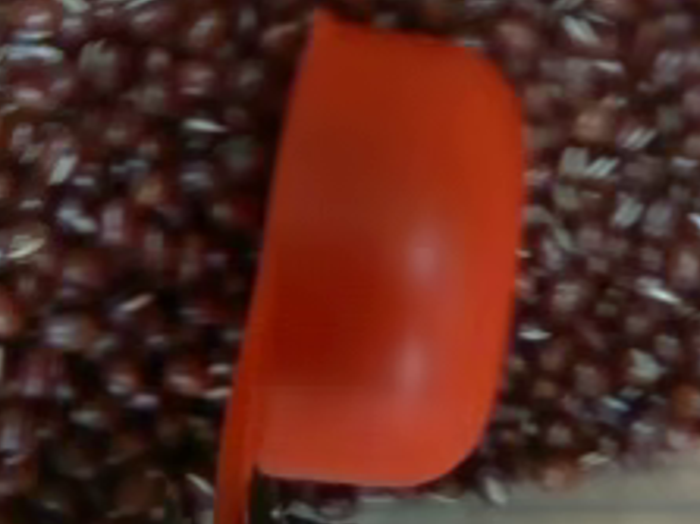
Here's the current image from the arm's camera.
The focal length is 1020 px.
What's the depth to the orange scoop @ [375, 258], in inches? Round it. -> 5
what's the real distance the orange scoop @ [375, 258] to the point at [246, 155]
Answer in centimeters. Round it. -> 3
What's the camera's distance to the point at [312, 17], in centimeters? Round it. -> 14
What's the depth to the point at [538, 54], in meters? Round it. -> 0.15
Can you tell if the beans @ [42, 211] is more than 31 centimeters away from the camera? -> no
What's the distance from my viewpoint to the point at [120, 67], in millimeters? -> 139
